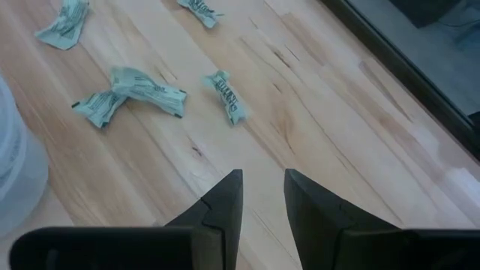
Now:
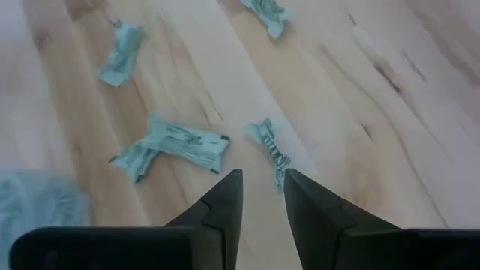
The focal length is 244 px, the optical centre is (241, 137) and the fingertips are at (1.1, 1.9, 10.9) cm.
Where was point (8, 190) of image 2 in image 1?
out of view
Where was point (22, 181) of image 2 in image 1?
out of view
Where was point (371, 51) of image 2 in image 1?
[269, 44]
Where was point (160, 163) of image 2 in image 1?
[122, 111]
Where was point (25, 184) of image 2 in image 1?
out of view
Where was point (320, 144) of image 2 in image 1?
[251, 93]
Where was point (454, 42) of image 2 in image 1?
[308, 44]
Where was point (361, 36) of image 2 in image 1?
[262, 35]
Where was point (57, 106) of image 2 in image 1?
out of view
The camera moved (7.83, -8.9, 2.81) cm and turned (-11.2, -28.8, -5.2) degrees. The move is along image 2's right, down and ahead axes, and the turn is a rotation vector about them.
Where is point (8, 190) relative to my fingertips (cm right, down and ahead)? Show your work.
Match in image 1: out of view, so can't triangulate
Depth ≈ 16.6 cm
Right of the camera ≈ -16.0 cm
Down from the camera ≈ 3.7 cm
Offset = (right, down, depth) − fingertips = (-16.0, 3.7, 16.6) − (1.1, 1.9, 10.9) = (-17.1, 1.8, 5.7) cm
If I closed now, would that point be between the fingertips? no
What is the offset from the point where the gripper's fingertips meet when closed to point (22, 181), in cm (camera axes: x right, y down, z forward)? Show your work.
Match in image 1: out of view, so can't triangulate
Depth ≈ 17.0 cm
Right of the camera = (x − centre x) × depth / focal length = (22 − 241) × 17.0 / 244 = -15.3 cm
Down from the camera = (y − centre y) × depth / focal length = (181 − 137) × 17.0 / 244 = 3.1 cm
Offset = (right, down, depth) − fingertips = (-15.3, 3.1, 17.0) − (1.1, 1.9, 10.9) = (-16.4, 1.2, 6.1) cm
If I closed now, would that point be between the fingertips? no
